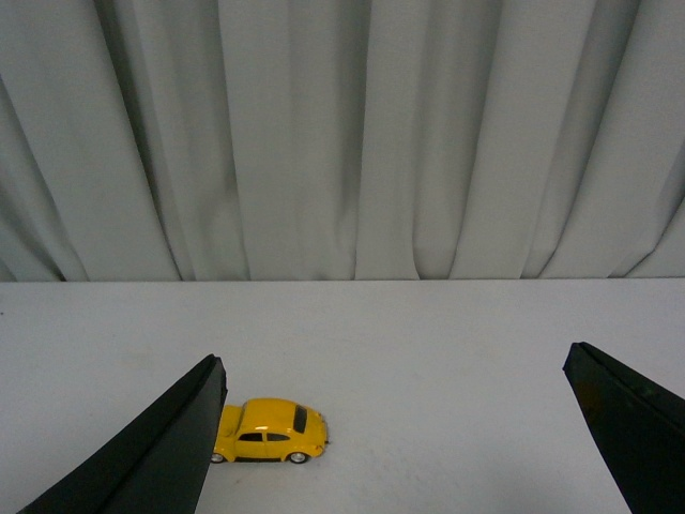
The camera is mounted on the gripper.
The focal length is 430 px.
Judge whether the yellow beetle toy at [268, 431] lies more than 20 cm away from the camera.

Yep.

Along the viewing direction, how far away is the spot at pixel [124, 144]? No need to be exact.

About 44 cm.

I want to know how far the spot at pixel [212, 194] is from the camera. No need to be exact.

About 49 cm.

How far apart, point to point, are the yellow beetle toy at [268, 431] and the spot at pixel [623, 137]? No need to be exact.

About 44 cm.

